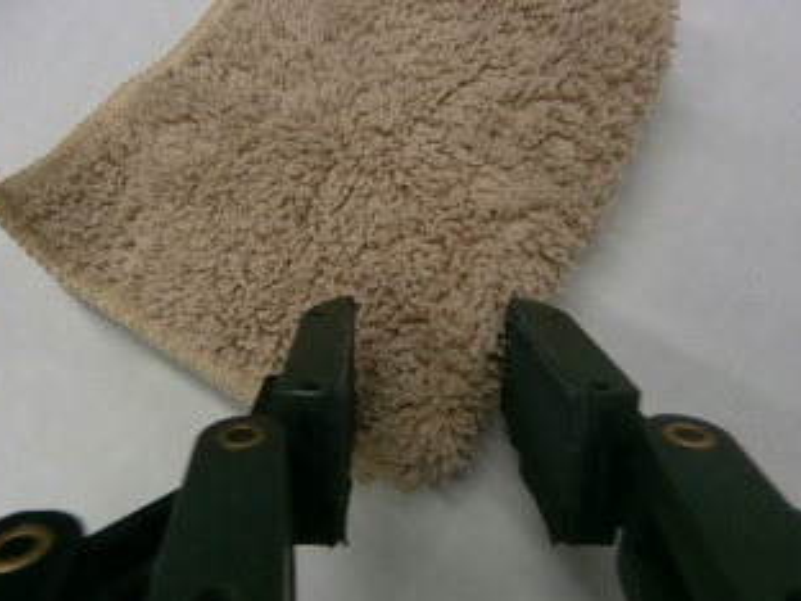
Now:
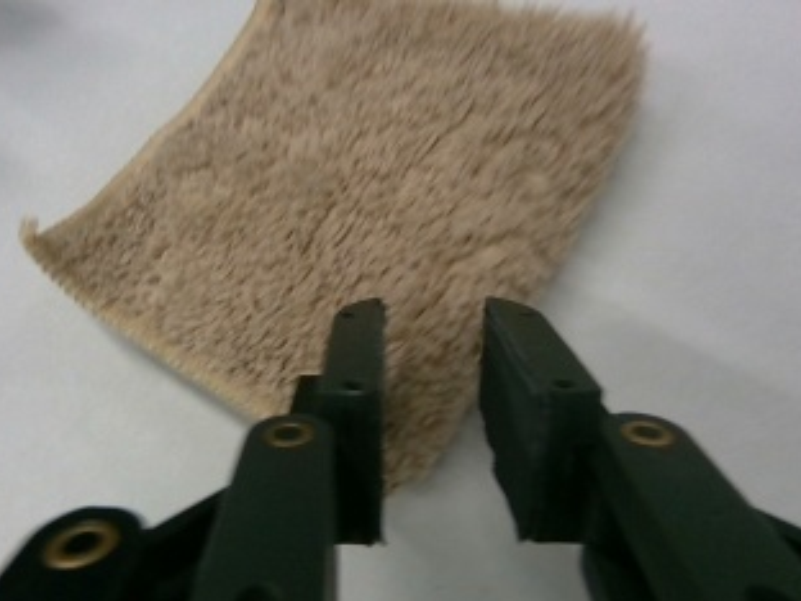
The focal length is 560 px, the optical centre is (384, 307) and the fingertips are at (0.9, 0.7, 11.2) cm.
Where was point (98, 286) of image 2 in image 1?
[65, 248]
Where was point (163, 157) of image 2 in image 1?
[137, 107]
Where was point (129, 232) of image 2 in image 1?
[99, 189]
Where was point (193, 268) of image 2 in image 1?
[172, 232]
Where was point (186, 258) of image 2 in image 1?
[164, 220]
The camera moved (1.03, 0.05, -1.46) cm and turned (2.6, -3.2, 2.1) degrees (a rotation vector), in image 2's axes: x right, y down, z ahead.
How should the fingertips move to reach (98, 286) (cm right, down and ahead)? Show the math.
In image 1: (65, 248)
Lens distortion: small
Corrected for the turn = (65, 248) rotated by (-2.6, 3.2, -2.1) degrees = (105, 286)
Disparity in x = 105 - 98 = 7 px, too small to triangulate
Depth by eye ~ 15.7 cm
Right of the camera = (x - centre x) * depth / focal length = (98 - 384) * 15.7 / 560 = -8.0 cm
Down from the camera = (y - centre y) * depth / focal length = (286 - 307) * 15.7 / 560 = -0.6 cm
Offset = (right, down, depth) - fingertips = (-8.0, -0.6, 15.7) - (0.9, 0.7, 11.2) = (-8.9, -1.3, 4.5) cm
Would the fingertips close on that exact spot? no
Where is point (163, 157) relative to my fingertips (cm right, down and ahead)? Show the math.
In image 1: (137, 107)
Lens distortion: small
Corrected for the turn = (137, 107) rotated by (-2.6, 3.2, -2.1) degrees = (170, 148)
Disparity in y = 148 - 157 = -9 px, too small to triangulate
Depth by eye ~ 16.8 cm
Right of the camera = (x - centre x) * depth / focal length = (163 - 384) * 16.8 / 560 = -6.6 cm
Down from the camera = (y - centre y) * depth / focal length = (157 - 307) * 16.8 / 560 = -4.5 cm
Offset = (right, down, depth) - fingertips = (-6.6, -4.5, 16.8) - (0.9, 0.7, 11.2) = (-7.5, -5.2, 5.6) cm
Would the fingertips close on that exact spot? no
